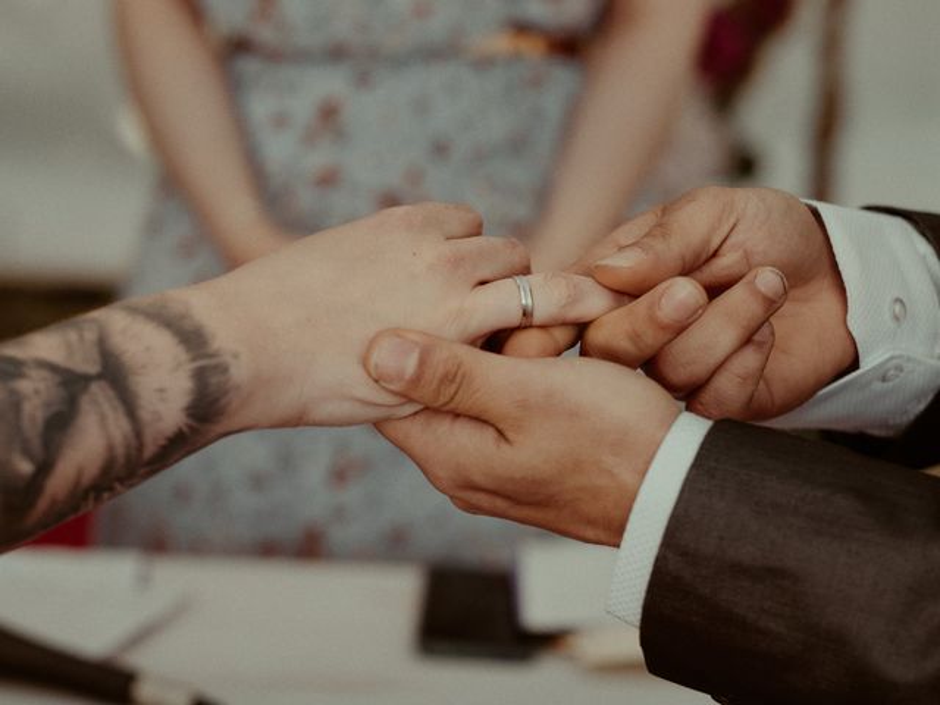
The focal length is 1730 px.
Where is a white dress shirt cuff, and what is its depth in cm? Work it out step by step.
Location: (652, 516)
Edges: (617, 617), (691, 414)
Span in the image = sqrt((691 - 617)^2 + (617 - 414)^2) = 216 px
Real span ≈ 9.0 cm
Distance = focal length * real span / span in the image = 1730 * 9.0 / 216 = 72.1 cm
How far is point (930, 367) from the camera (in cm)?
87.4
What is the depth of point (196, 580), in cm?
96.9
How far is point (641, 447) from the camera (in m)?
0.743
